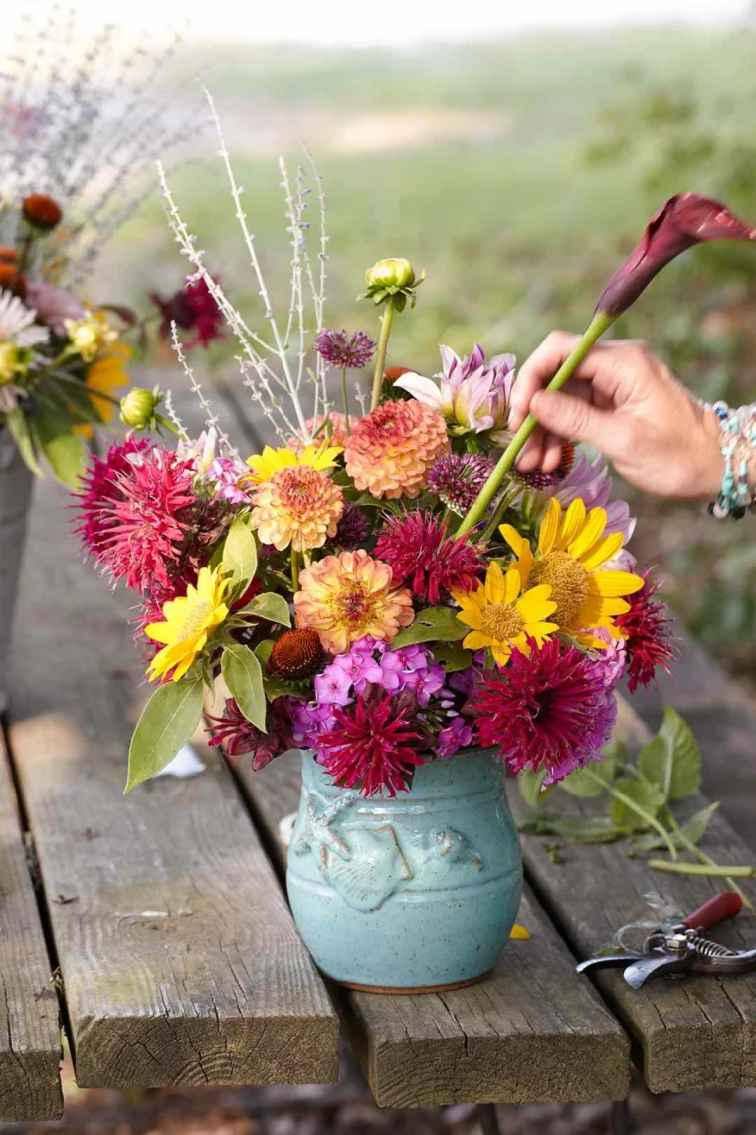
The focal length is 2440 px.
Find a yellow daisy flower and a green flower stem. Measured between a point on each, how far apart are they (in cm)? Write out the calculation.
Yellow daisy flower: pixel (576, 568), depth ≈ 160.5 cm
Green flower stem: pixel (530, 422), depth ≈ 157.1 cm
Difference in the image plane ≈ 10.0 cm
Depth difference = 160.5 - 157.1 = 3.4 cm
Total distance = sqrt(difference in the image plane^2 + depth difference^2) = sqrt(10.0^2 + 3.4^2) = 10.6 cm
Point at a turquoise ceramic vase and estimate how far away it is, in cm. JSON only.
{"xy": [408, 876], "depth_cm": 162.6}
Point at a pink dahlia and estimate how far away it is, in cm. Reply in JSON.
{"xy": [141, 520], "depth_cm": 158.4}
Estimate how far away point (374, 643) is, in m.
1.556
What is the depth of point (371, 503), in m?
1.603
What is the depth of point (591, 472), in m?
1.661
